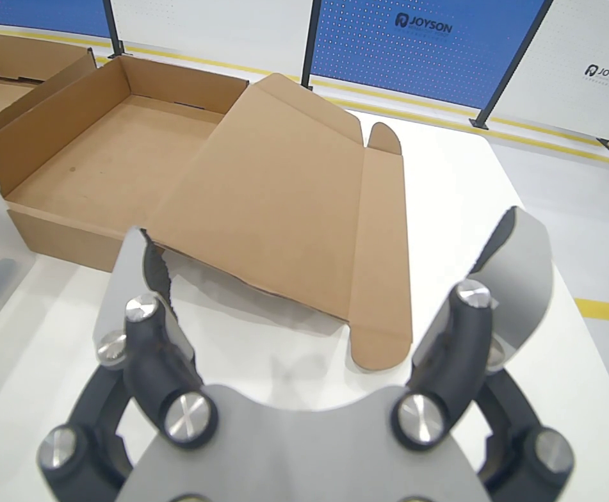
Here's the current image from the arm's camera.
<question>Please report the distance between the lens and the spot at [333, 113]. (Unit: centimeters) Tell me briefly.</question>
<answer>The estimated depth of the spot at [333, 113] from the camera is 47.8 centimeters.</answer>
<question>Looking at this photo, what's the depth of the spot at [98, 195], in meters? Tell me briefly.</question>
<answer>The z-distance from the camera to the spot at [98, 195] is 0.351 meters.</answer>
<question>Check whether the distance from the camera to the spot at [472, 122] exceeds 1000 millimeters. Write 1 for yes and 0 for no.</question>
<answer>1</answer>
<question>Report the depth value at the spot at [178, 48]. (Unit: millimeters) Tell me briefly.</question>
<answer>The camera sees the spot at [178, 48] at a depth of 2154 millimeters.</answer>
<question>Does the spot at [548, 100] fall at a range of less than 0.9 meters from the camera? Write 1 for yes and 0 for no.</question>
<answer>0</answer>
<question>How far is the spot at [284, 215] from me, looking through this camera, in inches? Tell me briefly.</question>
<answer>The spot at [284, 215] is at a depth of 12.9 inches.</answer>
